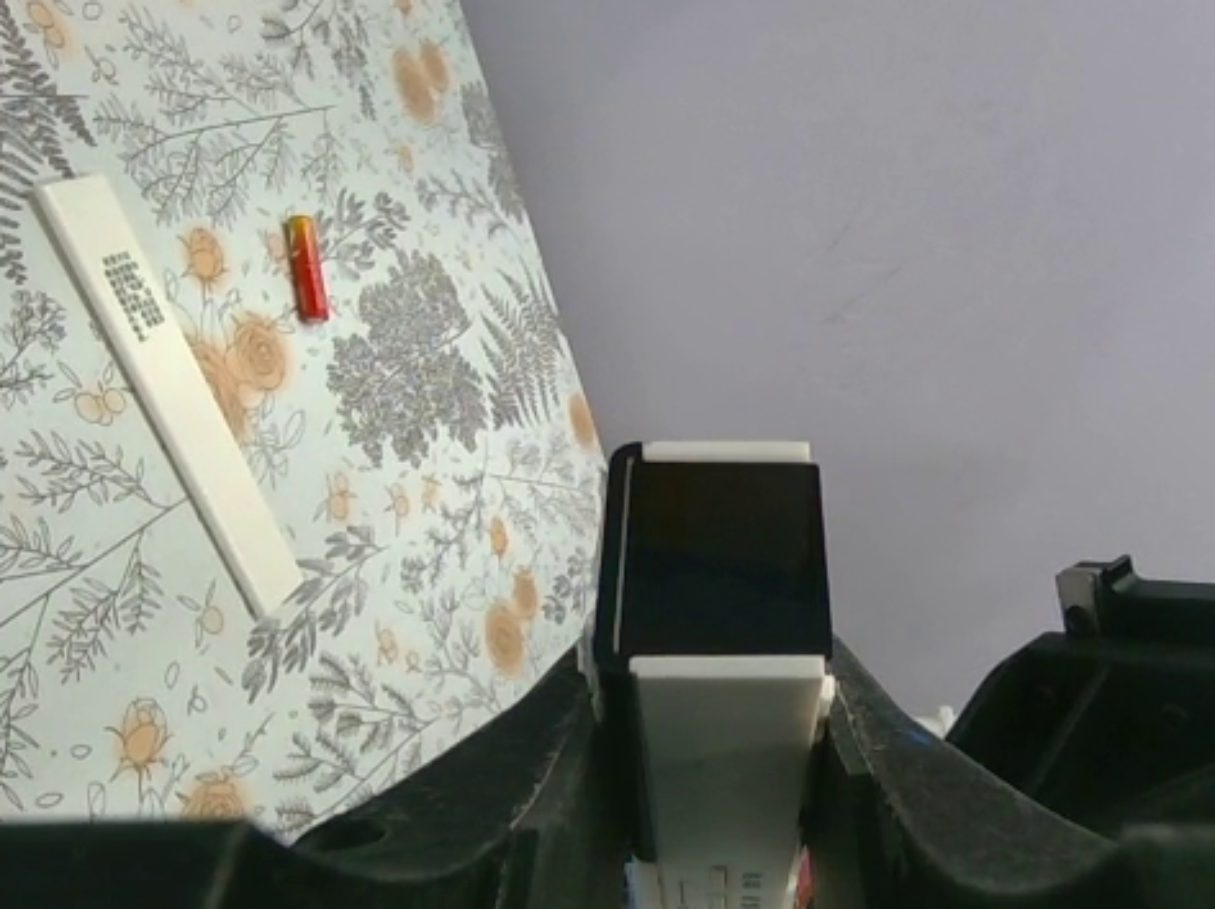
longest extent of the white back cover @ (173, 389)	0.150 meters
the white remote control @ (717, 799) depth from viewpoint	0.117 meters
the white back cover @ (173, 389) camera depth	0.327 meters
